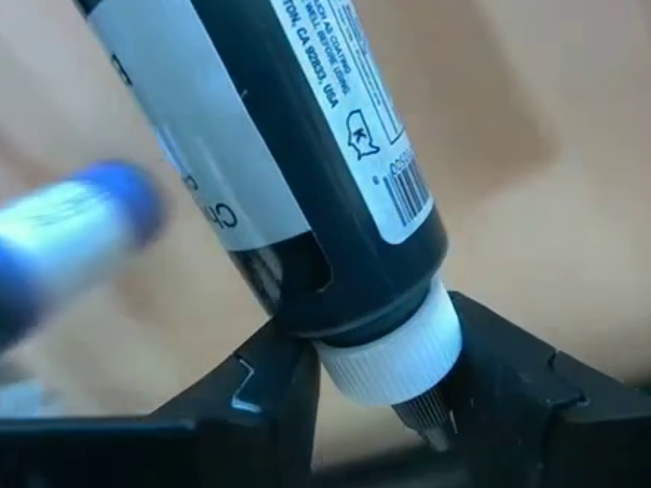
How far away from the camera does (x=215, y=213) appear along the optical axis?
71mm

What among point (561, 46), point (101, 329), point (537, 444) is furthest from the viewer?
point (101, 329)

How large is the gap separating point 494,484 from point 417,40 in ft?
0.358

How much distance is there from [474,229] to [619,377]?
0.074 metres

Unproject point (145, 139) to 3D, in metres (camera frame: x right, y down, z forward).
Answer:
(-0.062, -0.036, 0.170)

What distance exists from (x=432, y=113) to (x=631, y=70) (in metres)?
0.052

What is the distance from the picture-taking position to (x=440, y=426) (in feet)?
0.286

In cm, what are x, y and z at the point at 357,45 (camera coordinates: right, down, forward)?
(0.5, -2.8, 6.7)

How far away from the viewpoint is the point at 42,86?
171 mm

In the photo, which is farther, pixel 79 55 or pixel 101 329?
pixel 101 329

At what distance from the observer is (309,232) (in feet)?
0.222

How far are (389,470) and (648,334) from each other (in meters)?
0.114

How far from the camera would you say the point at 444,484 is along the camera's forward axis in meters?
0.189

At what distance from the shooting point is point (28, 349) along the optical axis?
24.2 cm

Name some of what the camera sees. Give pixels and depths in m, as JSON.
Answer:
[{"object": "dark food coloring bottle", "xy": [272, 148], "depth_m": 0.063}]

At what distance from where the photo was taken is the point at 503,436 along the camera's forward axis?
0.071 m

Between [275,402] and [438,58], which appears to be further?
[438,58]

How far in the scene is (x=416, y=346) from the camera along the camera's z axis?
3.09 inches
